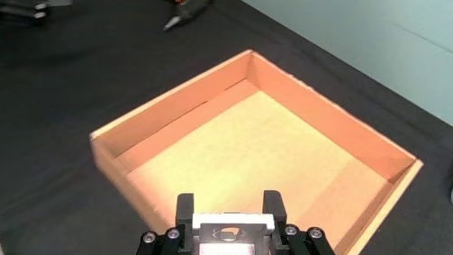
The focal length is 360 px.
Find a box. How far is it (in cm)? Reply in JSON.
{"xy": [243, 131], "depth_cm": 36.0}
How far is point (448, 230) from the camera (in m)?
0.303
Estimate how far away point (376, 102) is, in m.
0.416
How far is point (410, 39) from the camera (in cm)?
65.5
